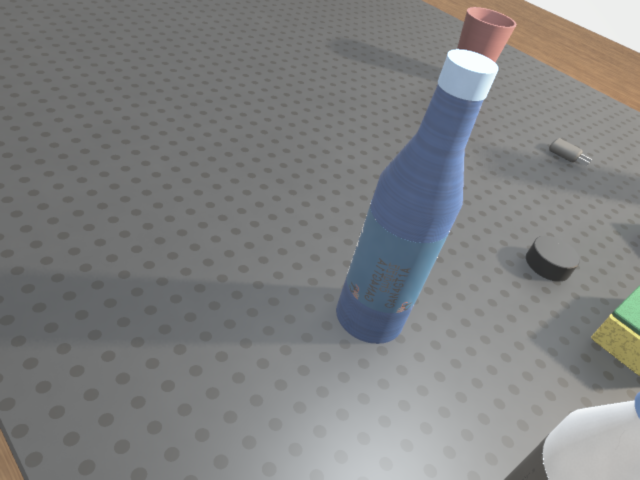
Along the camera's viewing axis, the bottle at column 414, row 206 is 13 inches out.
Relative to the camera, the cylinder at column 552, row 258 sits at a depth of 21 inches.
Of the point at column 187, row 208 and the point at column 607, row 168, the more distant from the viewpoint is the point at column 607, row 168.
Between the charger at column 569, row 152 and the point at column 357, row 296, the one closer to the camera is the point at column 357, row 296.
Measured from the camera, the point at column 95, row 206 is 19 inches away.
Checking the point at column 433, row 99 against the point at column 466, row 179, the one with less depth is the point at column 433, row 99.
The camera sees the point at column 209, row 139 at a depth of 24 inches.
